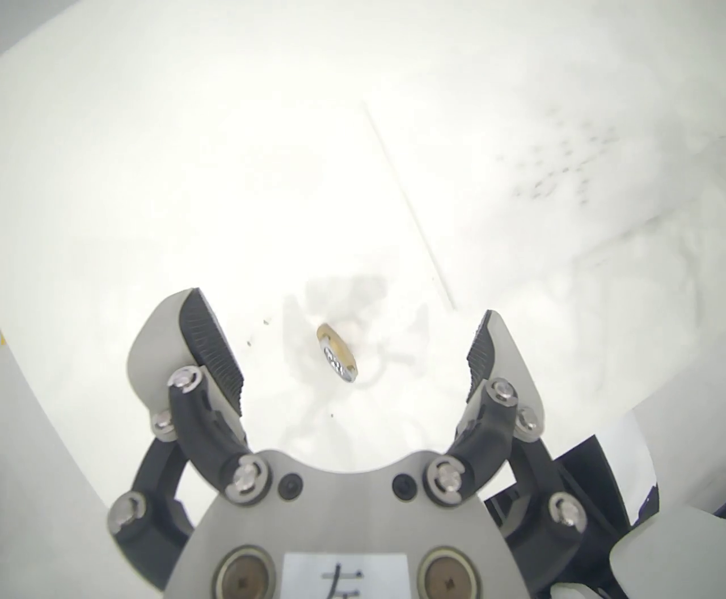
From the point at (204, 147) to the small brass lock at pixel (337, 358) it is 0.206 m.
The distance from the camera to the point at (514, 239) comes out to 0.239 m.
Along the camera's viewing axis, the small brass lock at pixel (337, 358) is 0.195 m out.
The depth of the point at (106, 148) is 0.214 m.
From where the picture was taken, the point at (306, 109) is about 0.222 m away.
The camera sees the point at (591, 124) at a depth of 0.234 m.
